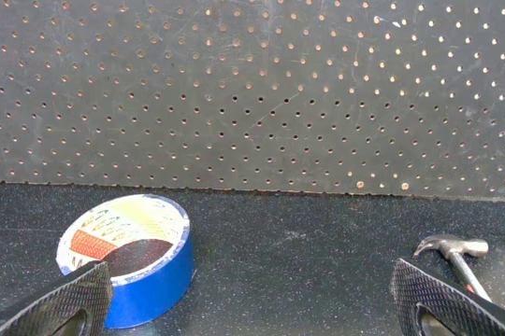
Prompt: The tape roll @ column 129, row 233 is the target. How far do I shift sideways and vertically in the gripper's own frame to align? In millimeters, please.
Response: Left by 111 mm, then down by 103 mm

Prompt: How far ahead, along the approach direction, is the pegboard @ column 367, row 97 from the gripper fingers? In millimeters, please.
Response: 230 mm

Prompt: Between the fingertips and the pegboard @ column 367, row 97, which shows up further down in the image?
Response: The fingertips

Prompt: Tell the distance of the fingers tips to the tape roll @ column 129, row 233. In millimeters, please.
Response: 204 mm

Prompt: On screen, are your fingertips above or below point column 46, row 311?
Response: Above

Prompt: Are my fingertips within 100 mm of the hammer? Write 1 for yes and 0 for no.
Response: 0

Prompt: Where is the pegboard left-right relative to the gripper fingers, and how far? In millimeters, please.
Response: Right by 110 mm

